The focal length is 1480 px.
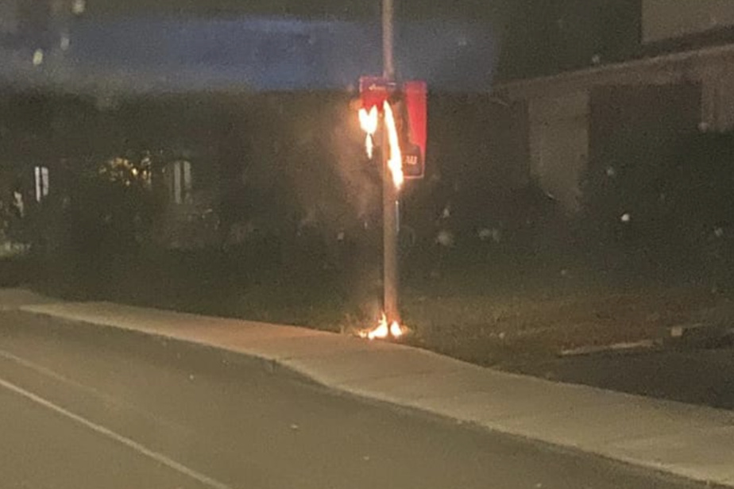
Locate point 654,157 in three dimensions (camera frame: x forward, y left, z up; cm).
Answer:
(2858, -553, 167)

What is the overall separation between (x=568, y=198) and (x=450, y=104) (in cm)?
467

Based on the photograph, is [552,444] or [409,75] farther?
[409,75]

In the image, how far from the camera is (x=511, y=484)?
387 inches

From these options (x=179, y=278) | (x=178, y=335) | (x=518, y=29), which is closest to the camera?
(x=178, y=335)

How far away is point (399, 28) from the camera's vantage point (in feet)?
118

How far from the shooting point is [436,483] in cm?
989

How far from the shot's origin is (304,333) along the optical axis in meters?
18.5

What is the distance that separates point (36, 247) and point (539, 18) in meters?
15.0

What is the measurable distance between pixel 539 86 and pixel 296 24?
27.6 ft

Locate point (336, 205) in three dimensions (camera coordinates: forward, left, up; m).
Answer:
(31.12, 0.64, 0.81)

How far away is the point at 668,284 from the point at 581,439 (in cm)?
1315

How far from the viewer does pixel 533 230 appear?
30.3m

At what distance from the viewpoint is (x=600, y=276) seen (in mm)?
25391

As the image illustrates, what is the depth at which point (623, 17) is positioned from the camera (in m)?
33.3

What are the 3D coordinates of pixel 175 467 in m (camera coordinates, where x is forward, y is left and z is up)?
(10.62, 1.37, -1.60)

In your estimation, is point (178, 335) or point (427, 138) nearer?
point (178, 335)

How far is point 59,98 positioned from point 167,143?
126 inches

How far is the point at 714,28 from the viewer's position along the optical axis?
2770 centimetres

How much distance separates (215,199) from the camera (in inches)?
1473

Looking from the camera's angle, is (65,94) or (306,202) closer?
(306,202)

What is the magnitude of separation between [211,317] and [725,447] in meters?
12.0

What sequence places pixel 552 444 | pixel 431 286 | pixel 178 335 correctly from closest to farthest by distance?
pixel 552 444 → pixel 178 335 → pixel 431 286
